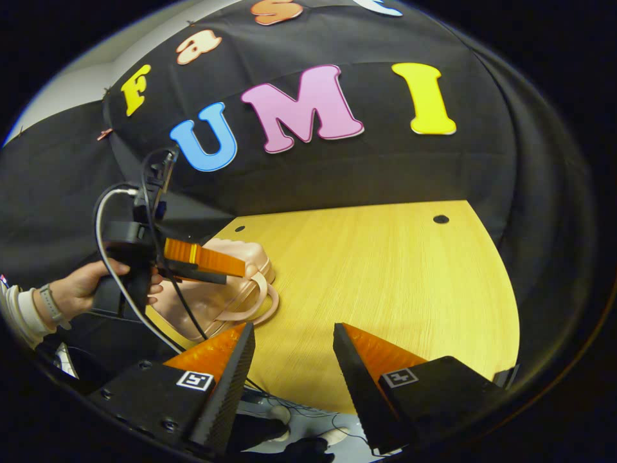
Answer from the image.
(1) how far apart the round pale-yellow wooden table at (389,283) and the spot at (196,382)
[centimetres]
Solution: 47.6 centimetres
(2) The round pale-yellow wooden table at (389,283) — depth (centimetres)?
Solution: 45.9 centimetres
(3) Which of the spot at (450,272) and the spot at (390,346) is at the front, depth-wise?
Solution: the spot at (390,346)
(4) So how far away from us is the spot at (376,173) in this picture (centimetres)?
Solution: 68.2 centimetres
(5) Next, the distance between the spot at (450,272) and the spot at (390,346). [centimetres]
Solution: 43.6 centimetres
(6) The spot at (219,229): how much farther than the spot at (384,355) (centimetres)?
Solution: 100.5 centimetres
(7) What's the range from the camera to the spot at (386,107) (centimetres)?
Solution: 50.3 centimetres
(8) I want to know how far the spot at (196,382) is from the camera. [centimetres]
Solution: 5.6 centimetres
